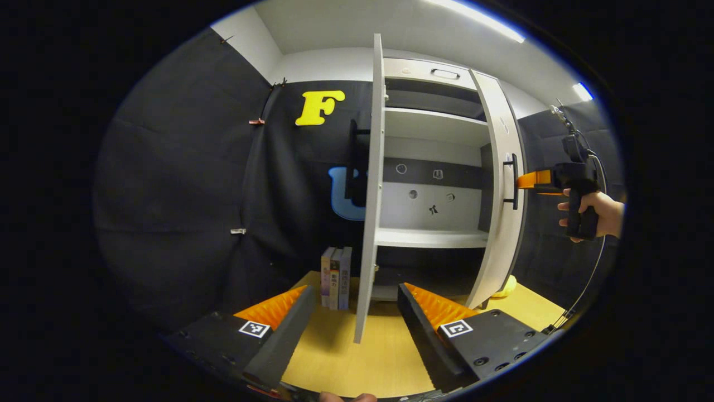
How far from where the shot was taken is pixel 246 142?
85.2 centimetres

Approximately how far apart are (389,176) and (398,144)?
0.181 metres

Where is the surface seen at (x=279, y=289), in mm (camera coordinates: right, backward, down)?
(-520, -1005, 663)

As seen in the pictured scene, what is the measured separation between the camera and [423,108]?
69.5cm

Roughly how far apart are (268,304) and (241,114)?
1.100 metres

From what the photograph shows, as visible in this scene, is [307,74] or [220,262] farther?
[307,74]

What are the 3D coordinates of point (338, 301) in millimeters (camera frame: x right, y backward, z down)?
(-71, -608, 443)

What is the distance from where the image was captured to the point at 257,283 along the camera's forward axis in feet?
3.117

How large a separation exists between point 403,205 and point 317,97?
989mm

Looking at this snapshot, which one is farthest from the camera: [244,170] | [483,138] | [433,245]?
[244,170]

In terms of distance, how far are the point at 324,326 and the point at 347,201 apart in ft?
2.311

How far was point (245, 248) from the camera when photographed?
35.32 inches

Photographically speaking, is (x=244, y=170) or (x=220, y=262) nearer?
(x=220, y=262)

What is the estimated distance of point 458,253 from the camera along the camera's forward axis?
70.2cm

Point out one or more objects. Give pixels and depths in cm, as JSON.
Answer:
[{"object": "cabinet", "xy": [429, 167], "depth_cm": 74.8}, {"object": "shelves", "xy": [429, 238], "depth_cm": 55.6}]

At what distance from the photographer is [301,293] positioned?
122mm

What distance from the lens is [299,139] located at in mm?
998

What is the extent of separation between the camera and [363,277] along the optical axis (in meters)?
0.261
